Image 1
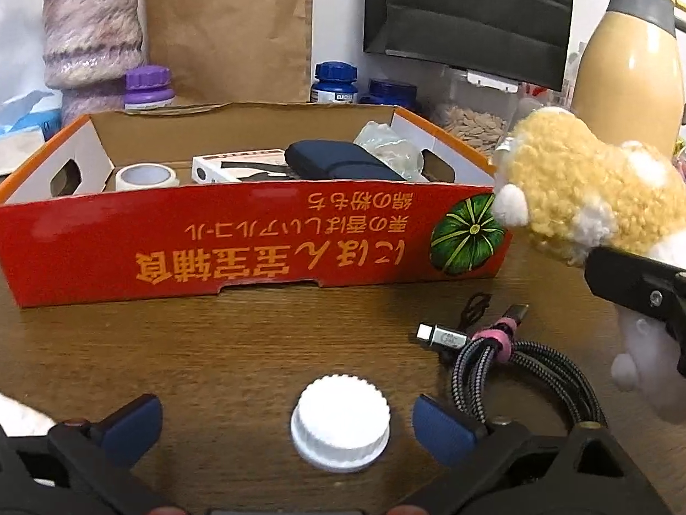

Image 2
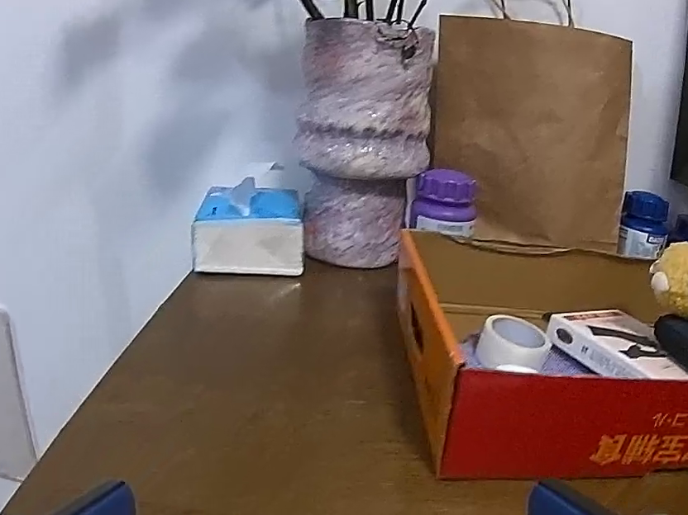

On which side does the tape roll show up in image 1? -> left
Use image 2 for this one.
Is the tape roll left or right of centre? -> right
